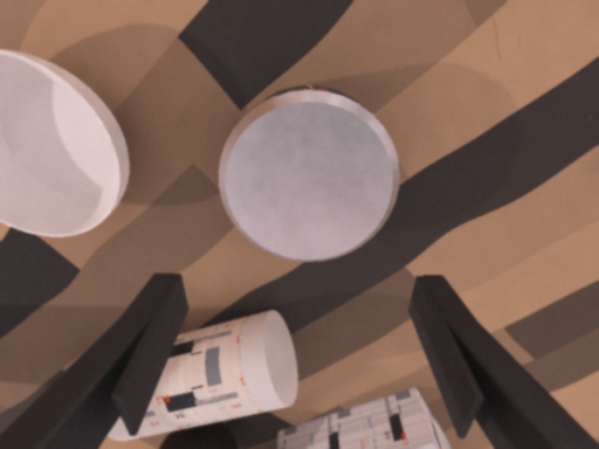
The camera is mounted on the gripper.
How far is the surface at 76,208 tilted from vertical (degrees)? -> about 38 degrees
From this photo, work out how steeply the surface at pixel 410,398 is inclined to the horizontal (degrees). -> about 90 degrees
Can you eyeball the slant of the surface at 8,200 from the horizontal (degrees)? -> about 71 degrees
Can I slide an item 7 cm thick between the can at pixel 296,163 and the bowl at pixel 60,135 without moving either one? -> nope
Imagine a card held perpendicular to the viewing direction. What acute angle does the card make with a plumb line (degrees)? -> about 62 degrees
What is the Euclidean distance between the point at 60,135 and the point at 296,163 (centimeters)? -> about 13 cm
